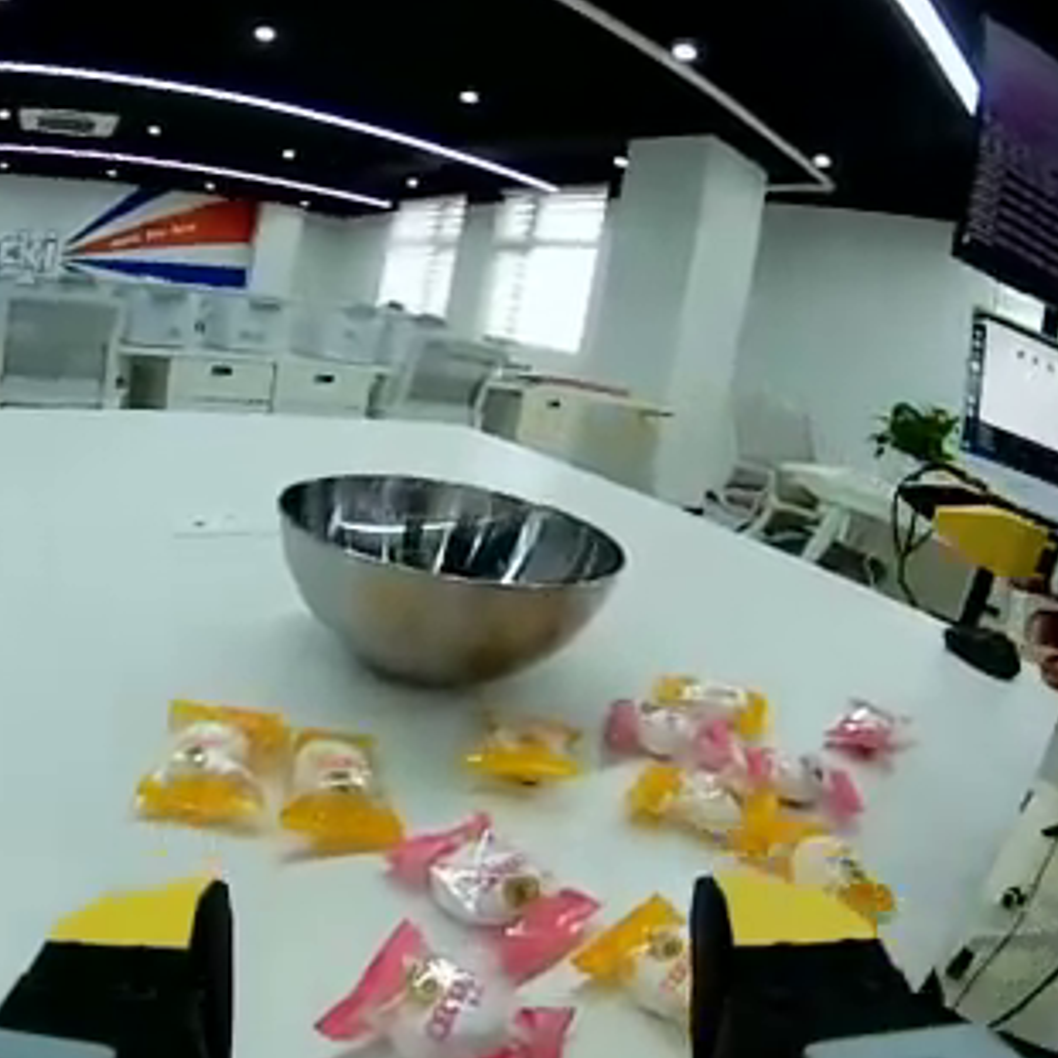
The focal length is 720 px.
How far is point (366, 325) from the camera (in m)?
2.743
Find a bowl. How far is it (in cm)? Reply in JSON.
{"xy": [452, 581], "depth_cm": 31.9}
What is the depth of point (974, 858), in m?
0.289
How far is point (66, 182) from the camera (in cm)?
580.7
